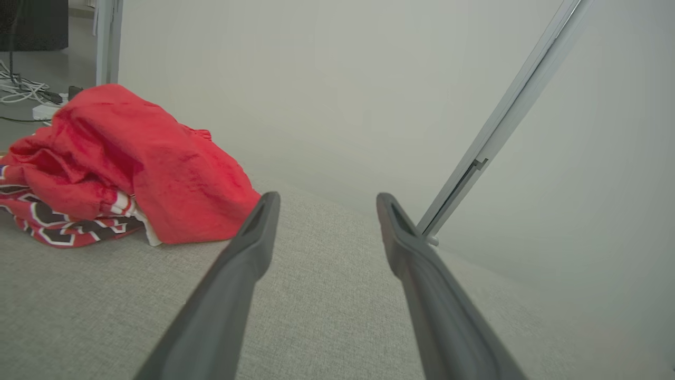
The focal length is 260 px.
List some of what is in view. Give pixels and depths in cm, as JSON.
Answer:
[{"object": "garment", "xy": [132, 169], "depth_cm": 21.6}]

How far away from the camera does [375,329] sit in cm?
25.9

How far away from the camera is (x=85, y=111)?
0.20m

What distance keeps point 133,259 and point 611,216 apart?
1.01 metres

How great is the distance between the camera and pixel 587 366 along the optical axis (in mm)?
330

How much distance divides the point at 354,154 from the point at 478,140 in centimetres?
31.6

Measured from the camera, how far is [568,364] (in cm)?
31.9

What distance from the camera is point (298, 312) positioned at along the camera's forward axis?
0.24m

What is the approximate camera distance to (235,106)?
2.310ft

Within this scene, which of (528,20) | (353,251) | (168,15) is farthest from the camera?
(168,15)

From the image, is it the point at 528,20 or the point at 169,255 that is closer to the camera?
the point at 169,255

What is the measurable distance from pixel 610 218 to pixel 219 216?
0.94 metres

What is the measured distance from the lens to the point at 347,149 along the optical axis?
0.70 m

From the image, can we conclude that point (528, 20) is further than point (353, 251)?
Yes

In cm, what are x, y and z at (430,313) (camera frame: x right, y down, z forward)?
(2.3, 3.1, 6.2)

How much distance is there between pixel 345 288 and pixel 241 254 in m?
0.24

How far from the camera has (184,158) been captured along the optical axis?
238 mm

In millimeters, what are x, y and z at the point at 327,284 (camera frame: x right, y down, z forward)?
(-11, 112, 286)
